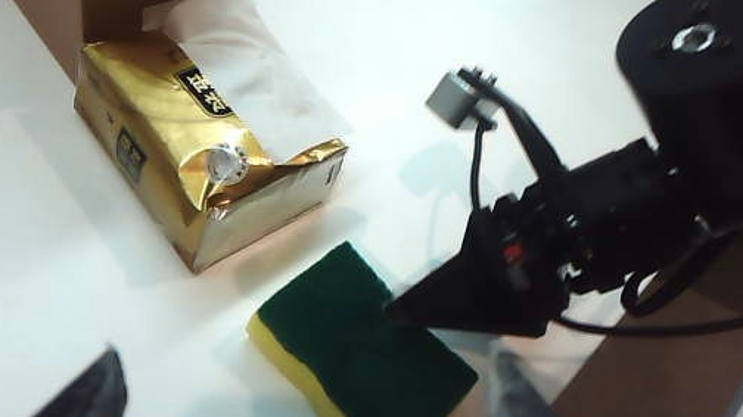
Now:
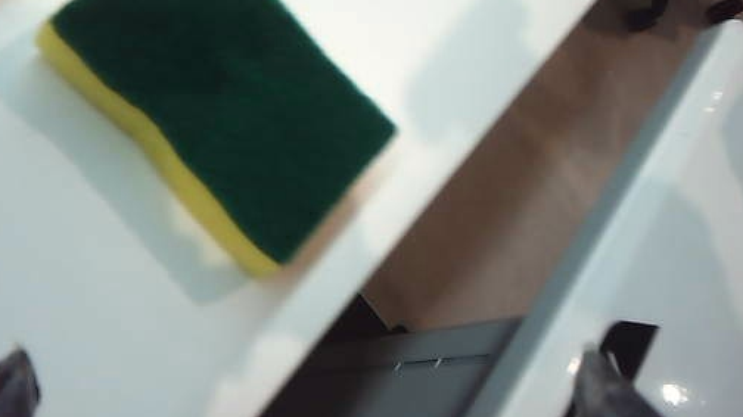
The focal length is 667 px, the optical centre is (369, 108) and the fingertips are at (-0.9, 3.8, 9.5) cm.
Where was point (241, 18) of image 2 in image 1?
[364, 303]
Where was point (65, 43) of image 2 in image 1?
[263, 325]
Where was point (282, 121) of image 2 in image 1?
[394, 370]
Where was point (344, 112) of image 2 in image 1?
[438, 364]
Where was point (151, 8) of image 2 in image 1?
[311, 300]
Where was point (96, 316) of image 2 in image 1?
out of view
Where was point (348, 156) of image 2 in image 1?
[443, 395]
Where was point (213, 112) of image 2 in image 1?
[349, 364]
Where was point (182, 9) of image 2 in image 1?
[329, 300]
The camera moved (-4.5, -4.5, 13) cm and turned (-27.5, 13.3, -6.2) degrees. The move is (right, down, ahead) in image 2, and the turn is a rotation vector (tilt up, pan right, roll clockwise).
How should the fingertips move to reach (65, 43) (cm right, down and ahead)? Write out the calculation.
Match in image 1: (263, 325)
Lens distortion: small
With the camera's turn undone = (263, 325) rotated by (27.5, -13.3, 6.2) degrees = (93, -23)
Disparity in y = -23 - 43 = -66 px
Pixels from centre = -23 - 108 = -131 px
Depth = (focal length * move down - pixels from centre * move ahead) / disparity = (667 * (-4.5) - (-131) * 13) / (-66) = (-3001.5 - (-1703)) / (-66) = -1298.5 / (-66) = 19.7 cm
Right of the camera = (x - centre x) * depth / focal length = (65 - 369) * 19.7 / 667 = -9.0 cm
Down from the camera = (y - centre y) * depth / focal length = (43 - 108) * 19.7 / 667 = -1.9 cm
From the fingertips = (right, down, depth) - fingertips = (-9.0, -1.9, 19.7) - (-0.9, 3.8, 9.5) = (-8.1, -5.7, 10.2) cm
Between the fingers? no
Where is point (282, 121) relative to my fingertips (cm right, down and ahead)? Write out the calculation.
Match in image 1: (394, 370)
Lens distortion: small
With the camera's turn undone = (394, 370) rotated by (27.5, -13.3, 6.2) degrees = (228, 31)
Disparity in y = 31 - 121 = -90 px
Pixels from centre = 31 - 108 = -77 px
Depth = (focal length * move down - pixels from centre * move ahead) / disparity = (667 * (-4.5) - (-77) * 13) / (-90) = (-3001.5 - (-1001)) / (-90) = -2000.5 / (-90) = 22.2 cm
Right of the camera = (x - centre x) * depth / focal length = (282 - 369) * 22.2 / 667 = -2.9 cm
Down from the camera = (y - centre y) * depth / focal length = (121 - 108) * 22.2 / 667 = 0.4 cm
From the fingertips = (right, down, depth) - fingertips = (-2.9, 0.4, 22.2) - (-0.9, 3.8, 9.5) = (-2.0, -3.4, 12.7) cm
Between the fingers? no
